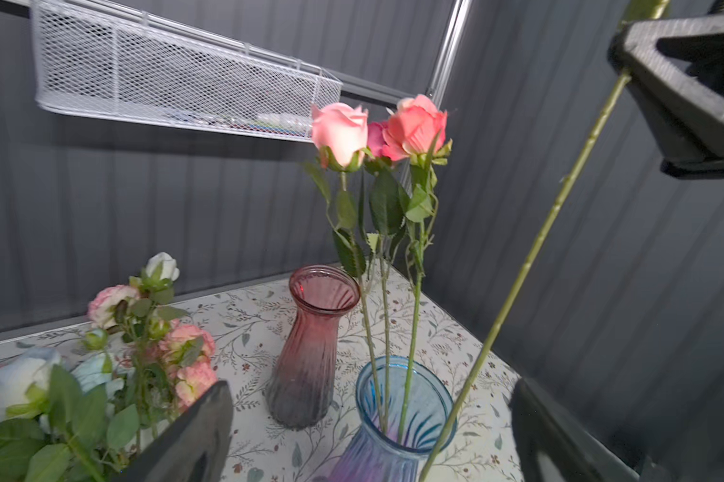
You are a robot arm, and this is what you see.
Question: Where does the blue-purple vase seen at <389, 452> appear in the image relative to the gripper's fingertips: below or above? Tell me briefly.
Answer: The blue-purple vase seen at <389, 452> appears below the gripper's fingertips in the image.

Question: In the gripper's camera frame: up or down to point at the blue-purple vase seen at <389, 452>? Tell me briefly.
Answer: Down, toward the blue-purple vase seen at <389, 452>.

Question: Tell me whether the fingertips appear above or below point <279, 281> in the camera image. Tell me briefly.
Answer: In the camera image, the fingertips are below point <279, 281>.

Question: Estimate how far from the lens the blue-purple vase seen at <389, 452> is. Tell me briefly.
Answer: The camera is 272 millimetres from the blue-purple vase seen at <389, 452>.

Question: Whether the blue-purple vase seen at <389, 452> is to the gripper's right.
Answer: Yep.

